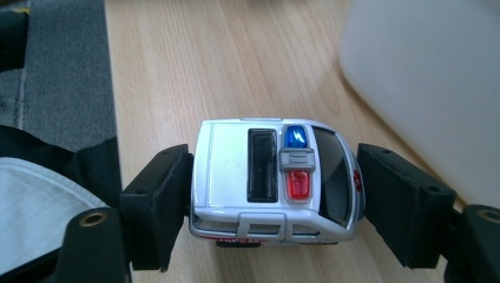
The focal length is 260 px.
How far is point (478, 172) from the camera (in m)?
0.109
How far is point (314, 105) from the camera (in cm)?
15.3
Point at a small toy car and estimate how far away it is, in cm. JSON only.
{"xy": [278, 193], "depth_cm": 7.9}
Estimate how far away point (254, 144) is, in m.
0.087
